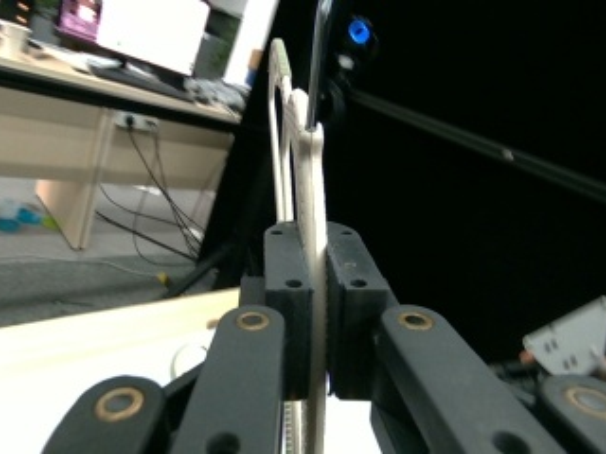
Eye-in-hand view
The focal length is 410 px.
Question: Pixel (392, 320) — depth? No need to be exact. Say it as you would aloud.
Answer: Seven centimetres

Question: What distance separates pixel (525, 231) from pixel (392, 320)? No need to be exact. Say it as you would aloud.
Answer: One hundred twenty centimetres

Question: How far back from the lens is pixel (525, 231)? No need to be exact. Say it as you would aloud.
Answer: One hundred thirteen centimetres

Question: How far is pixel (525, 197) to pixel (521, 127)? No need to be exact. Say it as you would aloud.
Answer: Nineteen centimetres

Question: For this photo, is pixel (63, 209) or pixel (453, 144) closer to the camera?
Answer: Pixel (453, 144)

